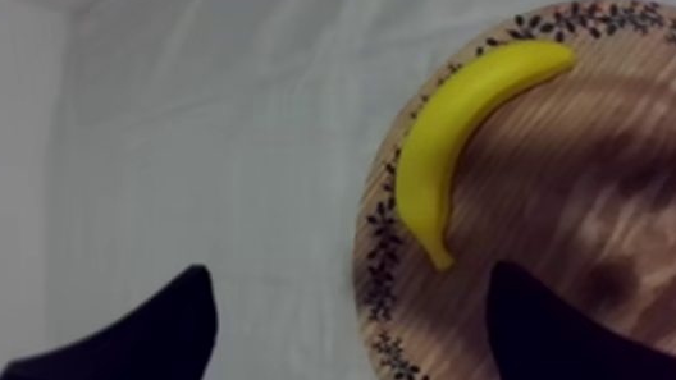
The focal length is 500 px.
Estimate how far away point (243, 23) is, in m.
0.435
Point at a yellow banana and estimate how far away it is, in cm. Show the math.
Location: (464, 136)
Edges: (410, 230), (525, 41)
Span in pixels = √((525 - 410)² + (230 - 41)²) = 221 px
True span ≈ 12.9 cm
Depth = focal length · true span / span in pixels = 500 · 12.9 / 221 = 29.2 cm
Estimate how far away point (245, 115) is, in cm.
41.5
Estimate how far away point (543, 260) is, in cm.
27.6
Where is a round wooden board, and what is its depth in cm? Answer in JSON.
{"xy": [643, 200], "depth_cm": 25.0}
